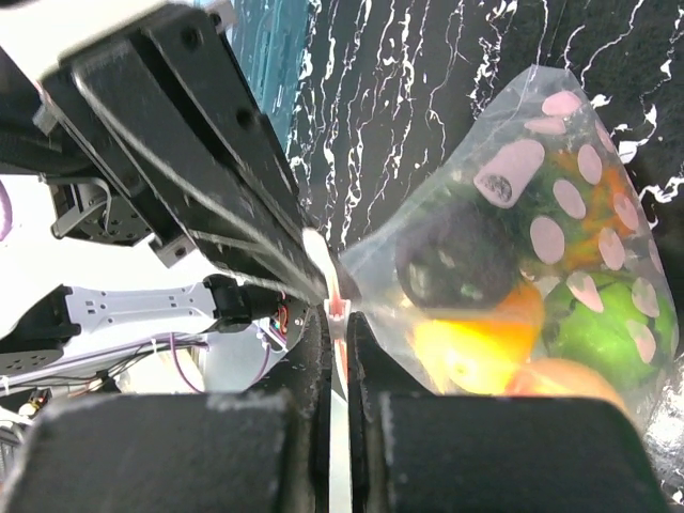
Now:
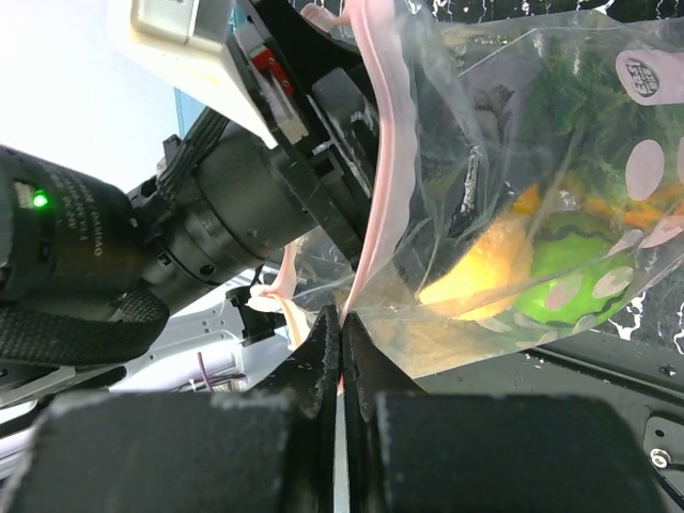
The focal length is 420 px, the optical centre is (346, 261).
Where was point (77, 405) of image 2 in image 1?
on the gripper
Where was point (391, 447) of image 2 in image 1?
on the gripper
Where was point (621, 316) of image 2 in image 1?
hidden
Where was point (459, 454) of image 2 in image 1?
on the gripper
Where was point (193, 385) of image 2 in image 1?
[155, 345]
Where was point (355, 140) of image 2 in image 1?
moved
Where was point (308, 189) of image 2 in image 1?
moved
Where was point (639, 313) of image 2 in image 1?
hidden
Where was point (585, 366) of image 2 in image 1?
hidden
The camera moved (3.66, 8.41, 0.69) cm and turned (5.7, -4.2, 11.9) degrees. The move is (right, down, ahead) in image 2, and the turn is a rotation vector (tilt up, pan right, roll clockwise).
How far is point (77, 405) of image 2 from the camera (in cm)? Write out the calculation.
Same point in image 1: it moves with the camera, so can't triangulate
Depth by eye ≈ 3.4 cm
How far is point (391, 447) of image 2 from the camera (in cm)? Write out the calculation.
Same point in image 1: it moves with the camera, so can't triangulate
Depth by eye ≈ 3.2 cm
